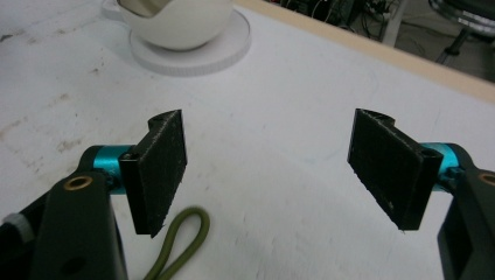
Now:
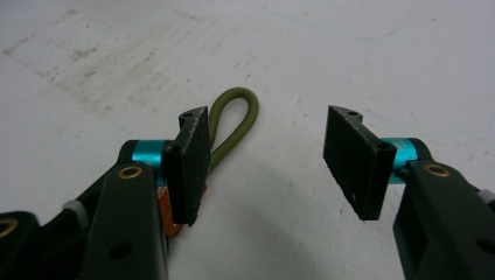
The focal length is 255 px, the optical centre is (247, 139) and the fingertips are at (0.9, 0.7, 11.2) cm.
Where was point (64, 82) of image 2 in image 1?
[48, 175]
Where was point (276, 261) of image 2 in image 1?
out of view
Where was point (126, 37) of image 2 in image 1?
[109, 132]
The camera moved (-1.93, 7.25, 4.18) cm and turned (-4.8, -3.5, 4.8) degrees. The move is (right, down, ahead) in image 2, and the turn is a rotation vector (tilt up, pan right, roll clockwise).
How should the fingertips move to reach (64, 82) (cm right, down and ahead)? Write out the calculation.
In image 1: (48, 175)
Lens distortion: small
Without the rotation = (48, 175) rotated by (4.8, 3.5, -4.8) degrees = (76, 167)
Disparity in y = 167 - 82 = 85 px
Pixels from centre = 167 - 139 = 28 px
Depth = (focal length * move down - pixels from centre * move ahead) / disparity = (255 * 7.25 - 28 * 4.18) / 85 = (1848.75 - 117.04) / 85 = 1731.71 / 85 = 20.4 cm
Right of the camera: about -14.8 cm
Down from the camera: about -4.7 cm
From the fingertips = (right, down, depth) - fingertips = (-14.8, -4.7, 20.4) - (0.9, 0.7, 11.2) = (-15.7, -5.4, 9.2) cm
Would closing now pinch that exact spot? no
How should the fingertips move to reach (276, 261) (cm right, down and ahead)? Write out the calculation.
In image 1: out of view, so can't triangulate
Depth: about 12.0 cm
Right of the camera = (x - centre x) * depth / focal length = (276 - 247) * 12.0 / 255 = 1.4 cm
Down from the camera = (y - centre y) * depth / focal length = (261 - 139) * 12.0 / 255 = 5.7 cm
From the fingertips = (right, down, depth) - fingertips = (1.4, 5.7, 12.0) - (0.9, 0.7, 11.2) = (0.5, 5.0, 0.8) cm
Would closing now pinch that exact spot? no
